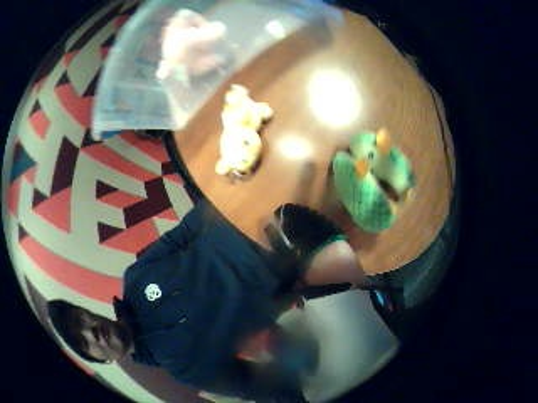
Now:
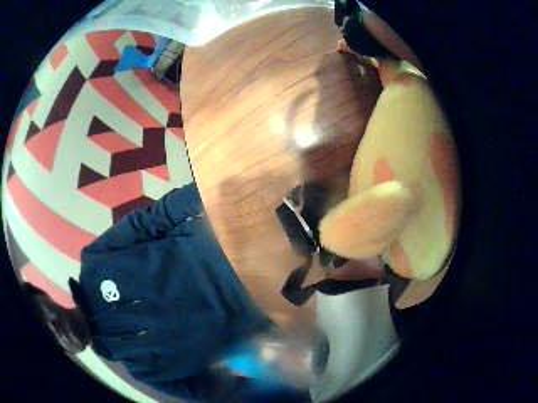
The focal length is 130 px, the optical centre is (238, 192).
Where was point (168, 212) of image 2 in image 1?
[189, 226]
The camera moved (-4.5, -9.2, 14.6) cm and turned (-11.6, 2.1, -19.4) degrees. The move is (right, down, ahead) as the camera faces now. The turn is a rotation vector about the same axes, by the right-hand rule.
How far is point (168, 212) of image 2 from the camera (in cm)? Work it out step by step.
In image 1: (189, 226)
Lens distortion: too large to triangulate
Depth by eye: about 34.3 cm
